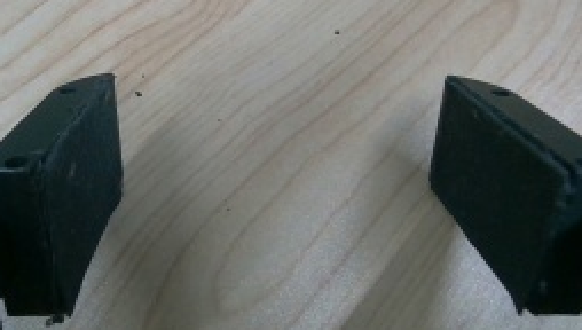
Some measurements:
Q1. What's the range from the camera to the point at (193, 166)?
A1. It's roughly 10.4 centimeters from the lens.

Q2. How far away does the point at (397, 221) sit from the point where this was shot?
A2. It's about 10.5 centimeters away.

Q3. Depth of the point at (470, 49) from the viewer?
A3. I'd say 12.2 centimeters.

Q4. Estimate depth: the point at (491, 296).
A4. 10.1 centimeters.

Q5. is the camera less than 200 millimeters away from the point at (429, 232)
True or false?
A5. True.

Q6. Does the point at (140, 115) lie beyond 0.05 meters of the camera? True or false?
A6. True.

